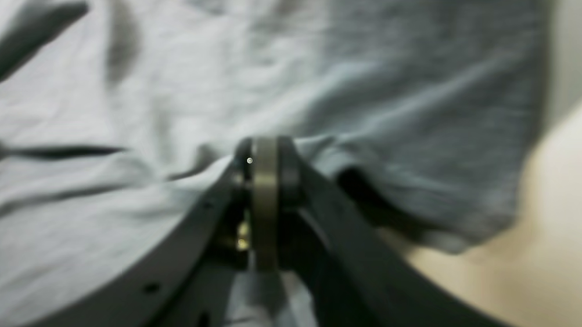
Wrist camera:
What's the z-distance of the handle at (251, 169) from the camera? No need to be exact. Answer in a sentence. I don't see the handle anywhere in the frame.
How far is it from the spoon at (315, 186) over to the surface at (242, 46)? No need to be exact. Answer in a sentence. No spoon in view, so I can't say.
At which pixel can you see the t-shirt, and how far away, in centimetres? (189, 84), 24 cm
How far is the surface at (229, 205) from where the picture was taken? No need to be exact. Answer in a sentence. In camera coordinates, the surface at (229, 205) has a depth of 8 cm.
